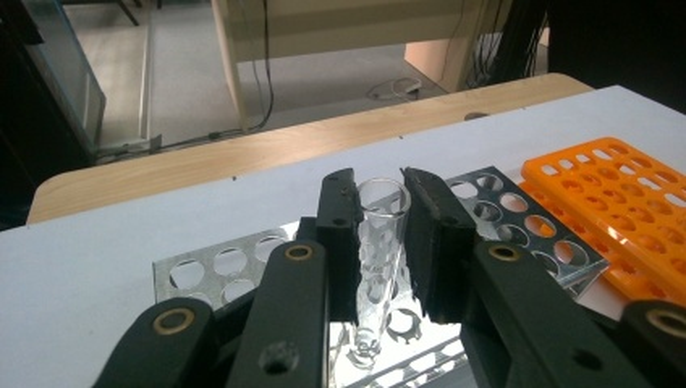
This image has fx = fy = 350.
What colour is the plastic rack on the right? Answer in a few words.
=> Bright orange
Does the point at (423, 68) sit beyond the 500 centimeters mark from the camera?
=> No.
Depth reading at the metal rack at (503, 201) (cm)?
=> Approximately 24.6 centimeters.
Determine whether the point at (191, 25) or the point at (444, 170) is closer to the camera.
=> The point at (444, 170).
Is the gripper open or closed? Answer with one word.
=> Closed
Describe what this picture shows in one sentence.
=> A black robot gripper holds a clear glass tube above a shiny metal rack with round holes, with a plastic rack beside it on a white-topped table.
What's the length of the vector from the point at (191, 25) to the metal rack at (503, 201) (cm)?
=> Approximately 323.5 centimeters.
